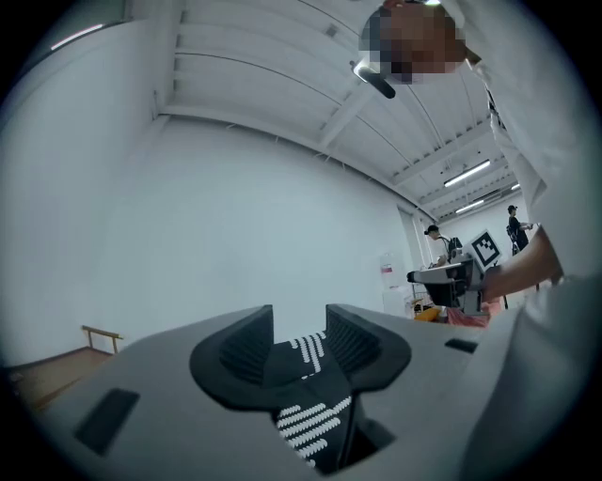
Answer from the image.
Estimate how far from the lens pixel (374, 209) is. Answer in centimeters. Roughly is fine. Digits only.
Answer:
222
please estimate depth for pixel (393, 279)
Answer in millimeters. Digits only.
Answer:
1567
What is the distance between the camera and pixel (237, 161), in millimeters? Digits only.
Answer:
1256
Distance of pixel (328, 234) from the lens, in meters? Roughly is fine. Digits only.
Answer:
1.49
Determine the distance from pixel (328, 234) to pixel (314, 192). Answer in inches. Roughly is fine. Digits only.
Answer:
21
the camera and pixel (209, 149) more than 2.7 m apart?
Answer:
No
